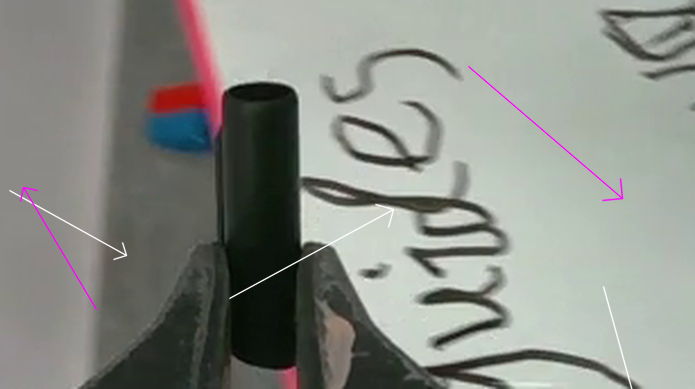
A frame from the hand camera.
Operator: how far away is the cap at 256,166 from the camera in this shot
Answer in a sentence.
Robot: It's 134 mm away.
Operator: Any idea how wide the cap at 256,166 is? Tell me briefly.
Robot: Roughly 11 mm.
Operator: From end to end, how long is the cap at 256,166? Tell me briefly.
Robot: Looks like 41 mm.
